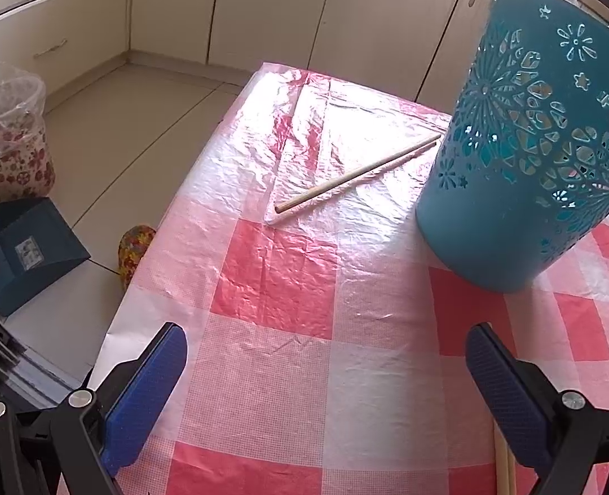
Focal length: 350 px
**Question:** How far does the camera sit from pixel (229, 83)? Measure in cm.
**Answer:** The camera is 114.7 cm from pixel (229, 83).

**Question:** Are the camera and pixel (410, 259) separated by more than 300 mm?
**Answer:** no

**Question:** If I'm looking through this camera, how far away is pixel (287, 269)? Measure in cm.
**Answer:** Close to 16.8 cm.

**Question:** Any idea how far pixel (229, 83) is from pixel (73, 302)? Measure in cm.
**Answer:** 93.6 cm or so.

